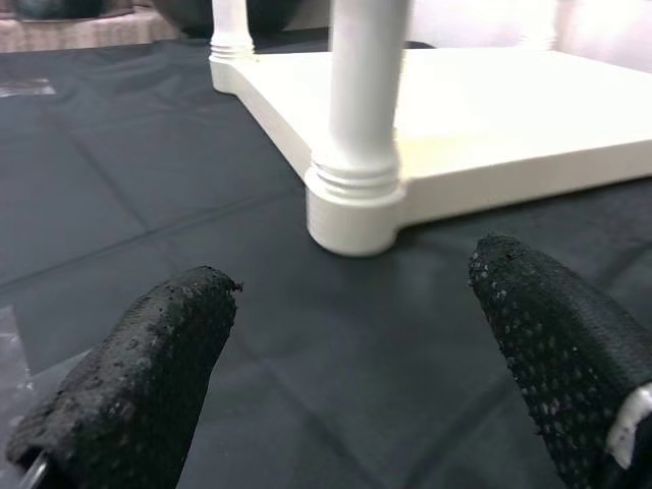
Operator: Which of these two is further from the camera: the spot at (223, 127), the spot at (558, 412)?
Robot: The spot at (223, 127) is deeper.
Operator: What is the depth value of the spot at (462, 404) in centimeters?
Robot: Its depth is about 14.6 cm.
Operator: hey which is further back, the spot at (618, 338) or the spot at (8, 118)
Robot: The spot at (8, 118) is the more distant one.
Operator: Please identify which of the spot at (167, 373) and the spot at (177, 186) is nearest the camera.
Robot: Going with the spot at (167, 373).
